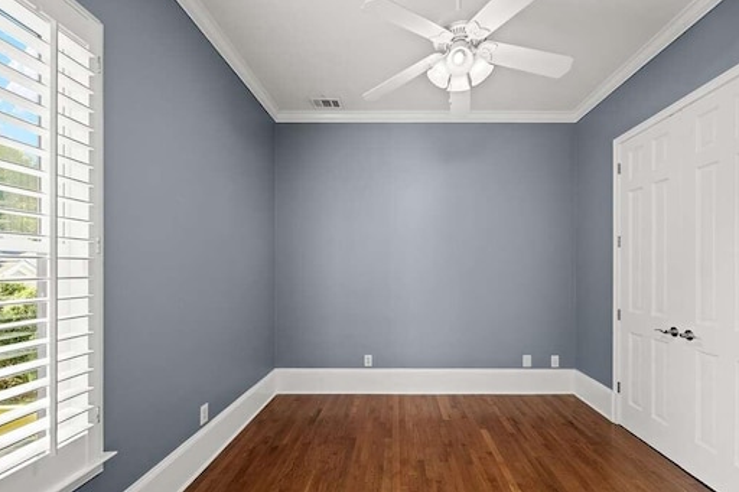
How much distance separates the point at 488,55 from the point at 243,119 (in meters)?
2.25

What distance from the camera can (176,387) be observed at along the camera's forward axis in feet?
8.16

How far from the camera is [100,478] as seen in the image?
72.1 inches

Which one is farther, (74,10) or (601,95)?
(601,95)

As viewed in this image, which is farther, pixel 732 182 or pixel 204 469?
pixel 204 469

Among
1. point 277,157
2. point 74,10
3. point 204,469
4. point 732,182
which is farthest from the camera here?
point 277,157

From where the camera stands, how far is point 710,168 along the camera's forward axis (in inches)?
98.5

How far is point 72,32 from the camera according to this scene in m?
1.77

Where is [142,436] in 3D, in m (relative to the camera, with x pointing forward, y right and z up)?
(2.15, -1.15, -0.98)

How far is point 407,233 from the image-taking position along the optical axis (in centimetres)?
449

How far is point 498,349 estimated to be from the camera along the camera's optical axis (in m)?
4.36

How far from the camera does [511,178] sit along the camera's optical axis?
4494 mm

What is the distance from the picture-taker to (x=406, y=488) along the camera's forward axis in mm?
2426

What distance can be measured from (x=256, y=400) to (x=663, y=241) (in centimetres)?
363

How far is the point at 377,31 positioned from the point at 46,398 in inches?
109

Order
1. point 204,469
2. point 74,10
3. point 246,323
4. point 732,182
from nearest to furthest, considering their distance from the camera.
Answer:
point 74,10
point 732,182
point 204,469
point 246,323

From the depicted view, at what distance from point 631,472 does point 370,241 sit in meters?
3.01

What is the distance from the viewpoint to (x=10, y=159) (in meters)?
1.51

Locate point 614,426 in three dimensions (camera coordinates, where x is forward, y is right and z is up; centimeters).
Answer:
(334, 208, -154)

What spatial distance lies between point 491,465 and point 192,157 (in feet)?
9.27

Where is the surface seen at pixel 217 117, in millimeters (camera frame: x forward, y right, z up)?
(3172, -1098, 926)

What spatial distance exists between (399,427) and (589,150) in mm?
3249

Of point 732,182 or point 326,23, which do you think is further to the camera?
point 326,23
